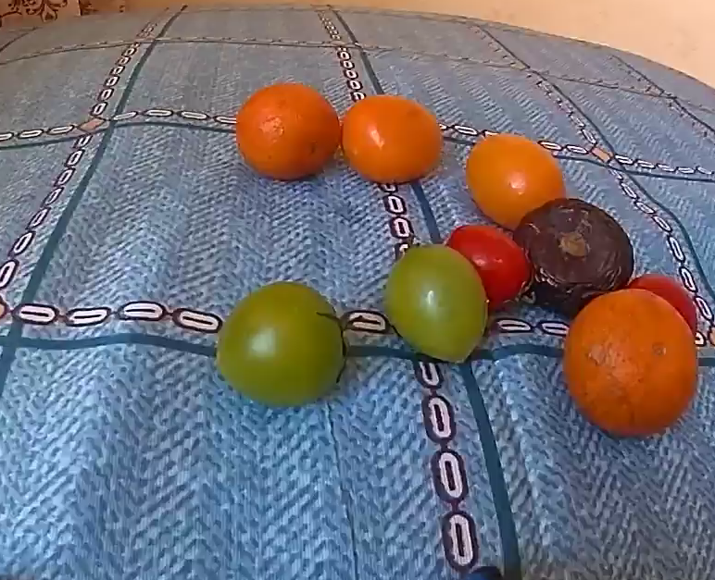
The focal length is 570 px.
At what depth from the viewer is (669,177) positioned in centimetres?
27.9

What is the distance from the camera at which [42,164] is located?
0.212 m

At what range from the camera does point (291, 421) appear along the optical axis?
13.3 cm

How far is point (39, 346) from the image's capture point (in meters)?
0.135

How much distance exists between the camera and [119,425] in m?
0.121

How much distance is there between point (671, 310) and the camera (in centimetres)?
13.9

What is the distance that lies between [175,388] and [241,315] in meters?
0.027

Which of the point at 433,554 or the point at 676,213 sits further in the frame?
the point at 676,213

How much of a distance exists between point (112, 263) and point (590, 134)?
10.11 inches

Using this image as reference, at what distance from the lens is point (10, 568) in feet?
0.297

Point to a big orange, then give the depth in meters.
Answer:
(632, 361), 0.131 meters

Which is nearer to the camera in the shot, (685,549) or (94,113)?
(685,549)

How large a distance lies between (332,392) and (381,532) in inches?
1.53

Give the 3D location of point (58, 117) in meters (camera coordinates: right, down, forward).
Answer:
(-0.138, -0.092, 0.243)

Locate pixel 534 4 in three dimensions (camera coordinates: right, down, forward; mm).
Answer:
(376, -576, 997)

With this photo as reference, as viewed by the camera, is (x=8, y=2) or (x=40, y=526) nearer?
(x=40, y=526)

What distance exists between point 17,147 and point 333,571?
22.6 cm

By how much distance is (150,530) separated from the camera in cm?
10.5

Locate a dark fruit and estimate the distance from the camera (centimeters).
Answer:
(577, 255), 17.2 centimeters
